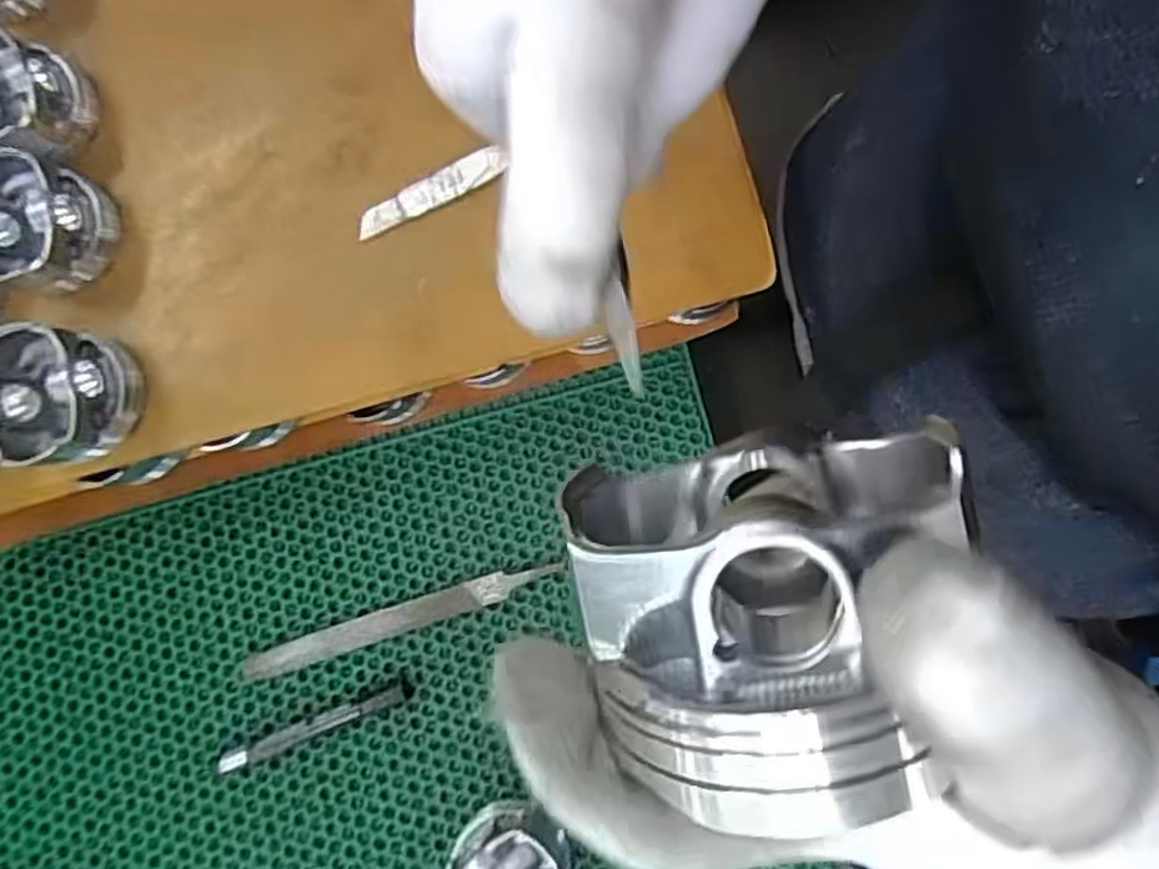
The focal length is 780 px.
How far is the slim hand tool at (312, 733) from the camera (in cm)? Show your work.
Opposite edges: (216, 769), (412, 689)
True size across the view ≈ 15.0 cm
Size in pixels = √((412 − 216)² + (769 − 689)²) = 212 px
Distance = focal length × true size ÷ size in pixels = 780 × 15.0 ÷ 212 = 55.2 cm
